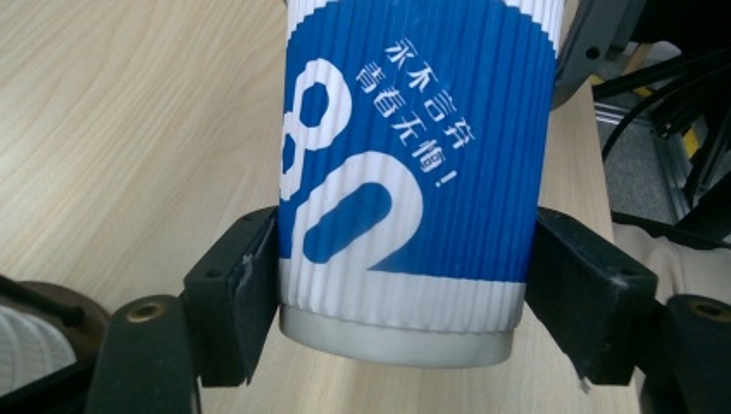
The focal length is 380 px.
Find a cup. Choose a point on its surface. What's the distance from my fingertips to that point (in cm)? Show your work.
Where the fingertips would meet: pixel (397, 232), depth: about 11.4 cm
Cup: pixel (406, 173), depth: about 6.4 cm
Forward = object depth - fingertip depth = 6.4 - 11.4 = -5.0 cm
Right of the fingertips: about -0.3 cm
Down from the fingertips: about -1.3 cm
Distance = sqrt(forward^2 + right^2 + down^2) = sqrt((-5.0)^2 + (-0.3)^2 + (-1.3)^2) = 5.2 cm
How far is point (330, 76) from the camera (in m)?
0.066
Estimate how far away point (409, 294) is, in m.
0.064
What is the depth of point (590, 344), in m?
0.066
